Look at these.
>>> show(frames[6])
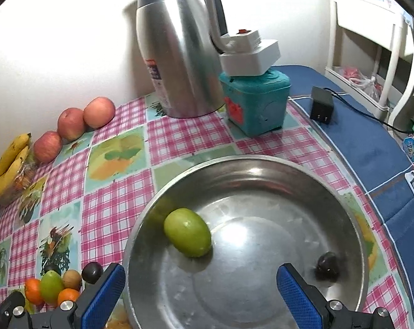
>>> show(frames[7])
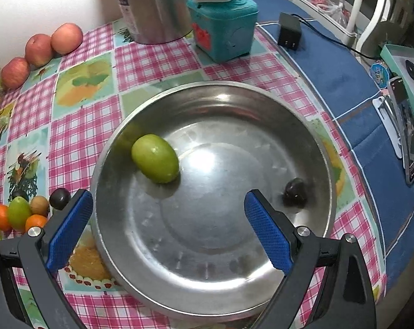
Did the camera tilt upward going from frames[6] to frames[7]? no
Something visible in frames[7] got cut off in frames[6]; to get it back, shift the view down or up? down
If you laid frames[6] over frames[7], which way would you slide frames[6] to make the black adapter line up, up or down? up
